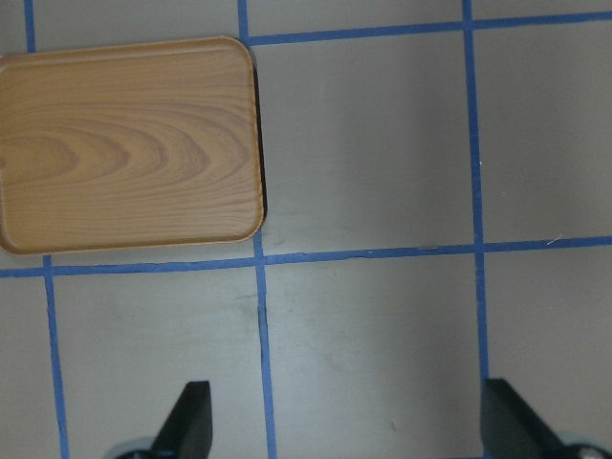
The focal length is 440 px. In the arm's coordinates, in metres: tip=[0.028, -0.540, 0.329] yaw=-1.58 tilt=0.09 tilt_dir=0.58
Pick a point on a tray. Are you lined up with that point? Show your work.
Tray: at (130, 145)
Going straight down, the gripper lands at: (334, 272)
Error right in the picture ≈ -0.227 m
Error up in the picture ≈ 0.142 m
Picture right, in the arm's axes = (cos(yaw), sin(yaw)) = (cos(-1.58), sin(-1.58)) = (-0.009, -1.000)
Picture up, in the arm's axes = (-sin(yaw), cos(yaw)) = (1.000, -0.009)
Move = error right * picture right + error up * picture up = -0.227 * (-0.009, -1.000) + 0.142 * (1.000, -0.009) = (0.144, 0.226) m
Goal = tip + move = (0.028, -0.540) + (0.144, 0.226) = (0.172, -0.314) m
Distance to move = sqrt(0.144^2 + 0.226^2) = 0.268 m
Lined up (within 0.02 m)? 0.268 >= 0.02, so no
